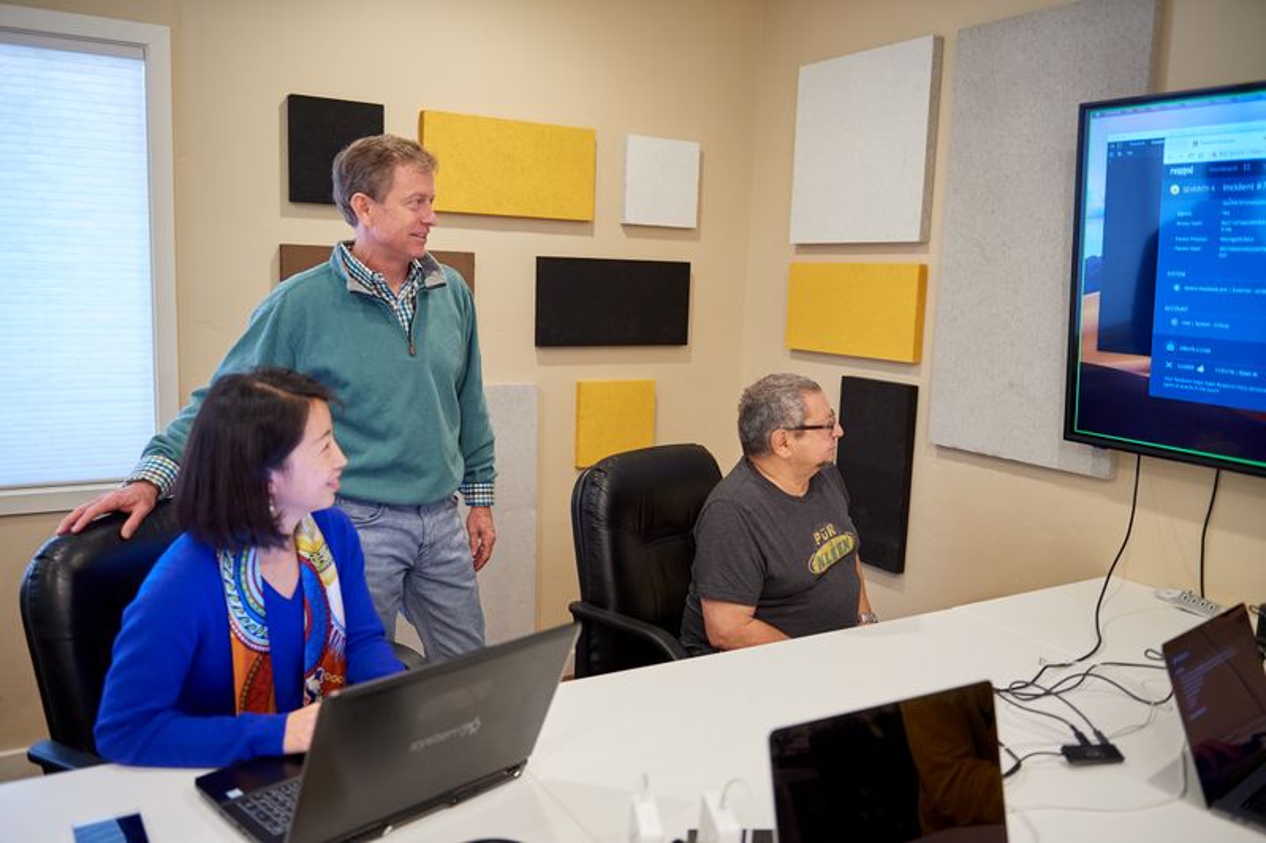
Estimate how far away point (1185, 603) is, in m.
2.330
